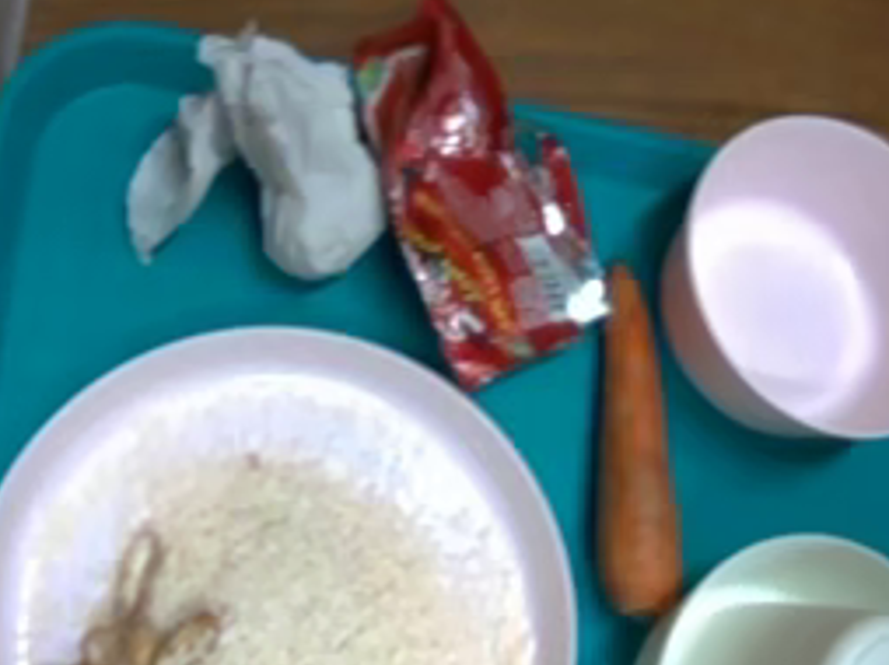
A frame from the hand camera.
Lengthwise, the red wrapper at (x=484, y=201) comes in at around 12.0 centimeters.
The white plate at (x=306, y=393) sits 37.1 centimeters from the camera.
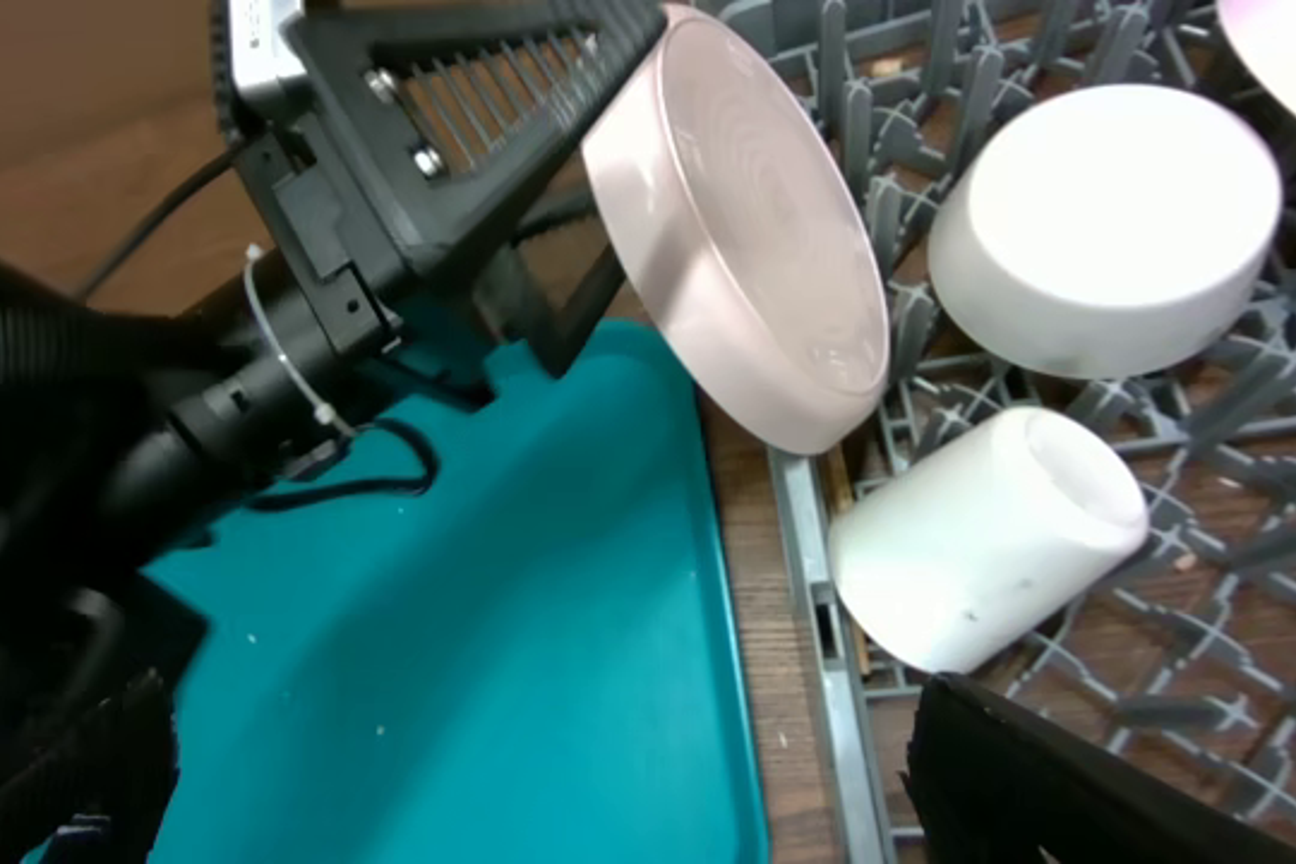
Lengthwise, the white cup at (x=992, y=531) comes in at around 9.9 centimeters.
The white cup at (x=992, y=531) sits 24.8 centimeters from the camera.
